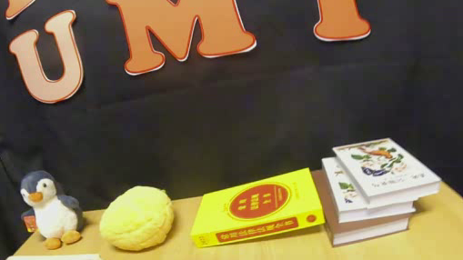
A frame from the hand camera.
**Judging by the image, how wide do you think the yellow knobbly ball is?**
That'd be about 15.7 centimeters.

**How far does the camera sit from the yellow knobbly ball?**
About 59.7 centimeters.

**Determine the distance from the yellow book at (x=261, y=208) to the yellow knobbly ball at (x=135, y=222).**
roughly 25.8 centimeters

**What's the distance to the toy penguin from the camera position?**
70.4 centimeters, roughly.

